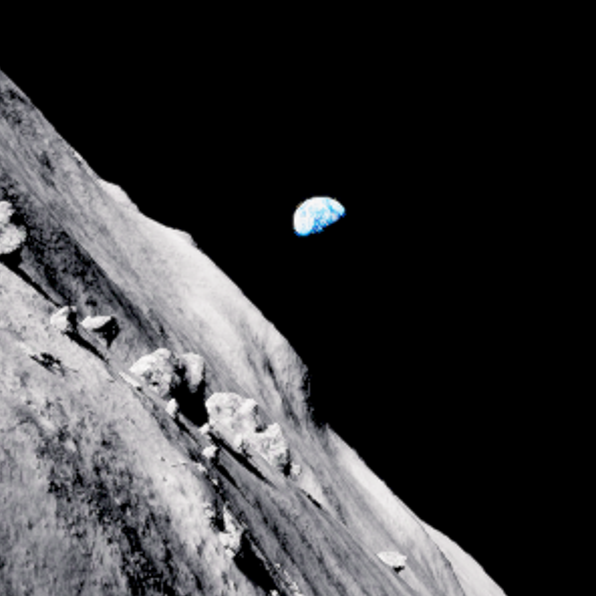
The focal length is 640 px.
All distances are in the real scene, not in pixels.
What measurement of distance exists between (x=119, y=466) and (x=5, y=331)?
13.6 meters

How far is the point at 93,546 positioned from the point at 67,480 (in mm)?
3521

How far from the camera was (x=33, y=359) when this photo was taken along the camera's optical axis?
3658 centimetres

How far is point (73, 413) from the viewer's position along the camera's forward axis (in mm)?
31604

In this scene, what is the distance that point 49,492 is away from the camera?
19.2 m

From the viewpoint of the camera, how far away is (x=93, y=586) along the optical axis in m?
16.6

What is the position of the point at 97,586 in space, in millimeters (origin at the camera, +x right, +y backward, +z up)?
(-5189, -16822, -7250)

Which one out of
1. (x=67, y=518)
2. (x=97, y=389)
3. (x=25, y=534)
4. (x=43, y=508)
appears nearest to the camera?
(x=25, y=534)

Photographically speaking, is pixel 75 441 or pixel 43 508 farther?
pixel 75 441

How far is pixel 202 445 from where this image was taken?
206ft

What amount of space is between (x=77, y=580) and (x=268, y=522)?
52.0 metres

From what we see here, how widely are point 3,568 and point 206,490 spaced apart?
27.9 m

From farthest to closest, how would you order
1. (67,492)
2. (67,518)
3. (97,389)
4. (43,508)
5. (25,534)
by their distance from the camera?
(97,389)
(67,492)
(67,518)
(43,508)
(25,534)

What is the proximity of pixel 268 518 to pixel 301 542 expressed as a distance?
10.3 meters

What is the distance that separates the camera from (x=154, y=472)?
115 feet

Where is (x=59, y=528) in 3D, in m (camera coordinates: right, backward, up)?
(-6.53, -17.59, -6.14)

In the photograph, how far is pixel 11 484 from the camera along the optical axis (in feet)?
55.9

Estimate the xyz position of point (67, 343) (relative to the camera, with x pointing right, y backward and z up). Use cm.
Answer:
(-1878, -5095, -353)

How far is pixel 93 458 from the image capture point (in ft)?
89.8

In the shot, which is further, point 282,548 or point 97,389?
point 282,548

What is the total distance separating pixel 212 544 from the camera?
33.1m

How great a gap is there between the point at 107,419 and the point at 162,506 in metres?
7.20
